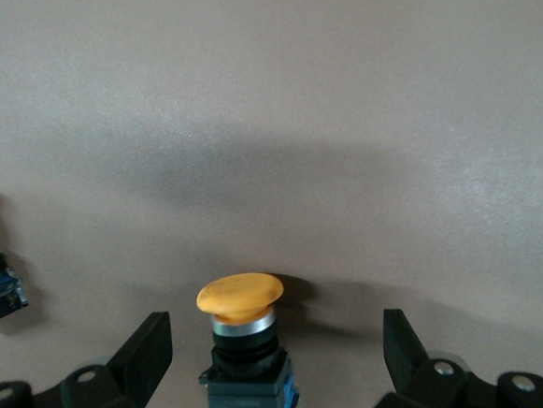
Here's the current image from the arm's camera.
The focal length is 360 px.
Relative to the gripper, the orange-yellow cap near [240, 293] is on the left.
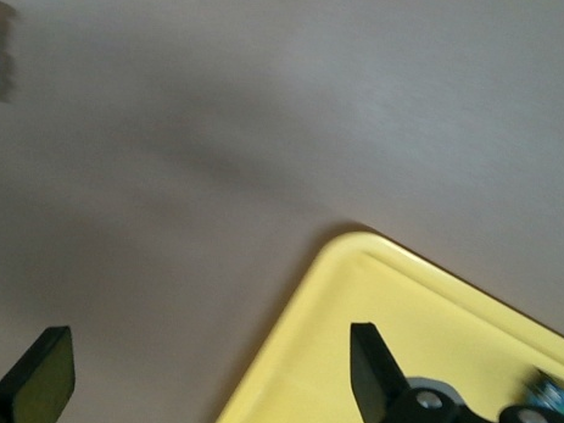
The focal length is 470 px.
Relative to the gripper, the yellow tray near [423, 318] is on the right.
